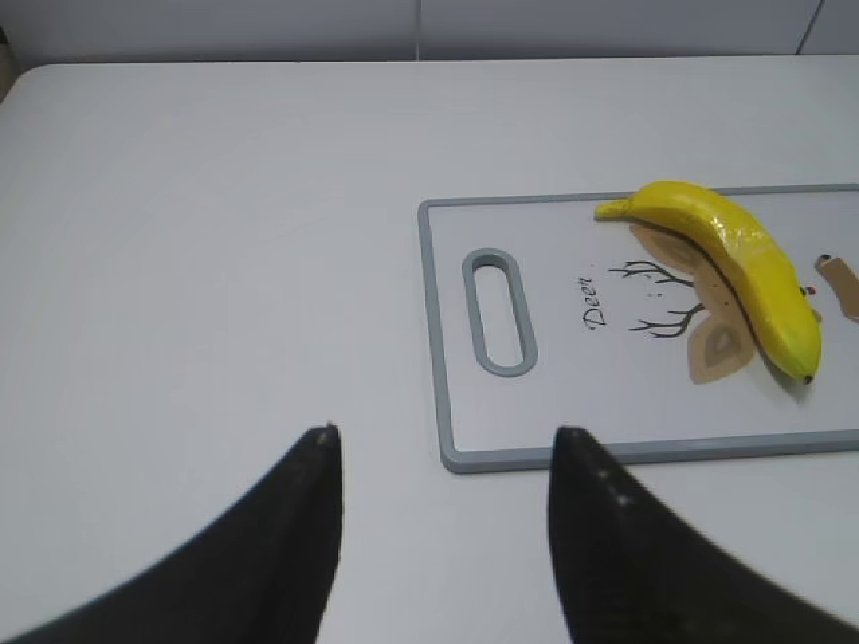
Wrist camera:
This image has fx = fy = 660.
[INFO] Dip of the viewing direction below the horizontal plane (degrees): 51
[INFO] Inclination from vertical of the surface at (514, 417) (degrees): 88
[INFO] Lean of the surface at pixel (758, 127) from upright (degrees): 90
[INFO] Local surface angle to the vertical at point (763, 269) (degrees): 76
